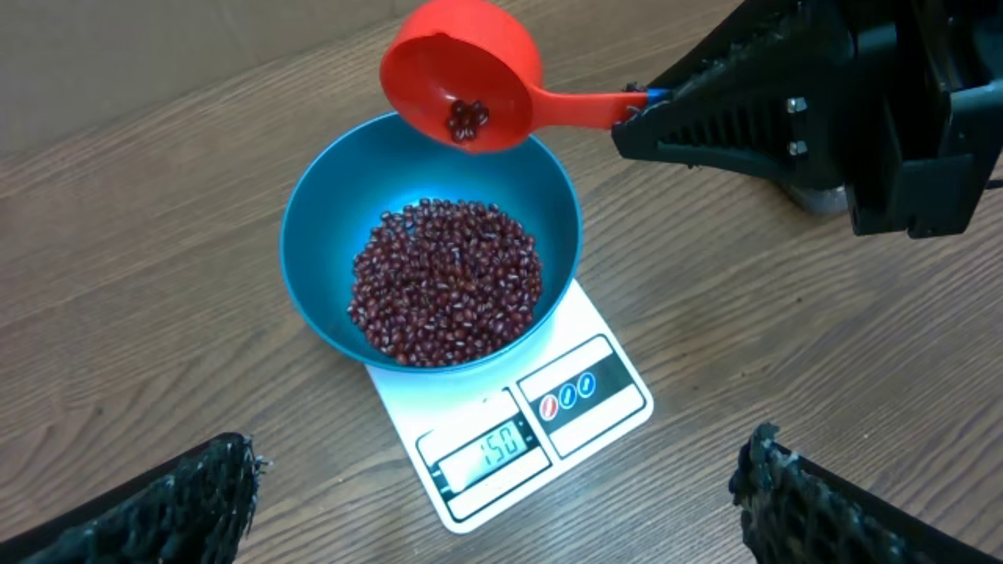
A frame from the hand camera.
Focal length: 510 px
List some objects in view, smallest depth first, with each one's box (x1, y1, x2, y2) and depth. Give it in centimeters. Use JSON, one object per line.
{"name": "white digital kitchen scale", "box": [367, 280, 654, 534], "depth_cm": 31.7}
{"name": "blue bowl", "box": [281, 113, 583, 373], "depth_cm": 33.4}

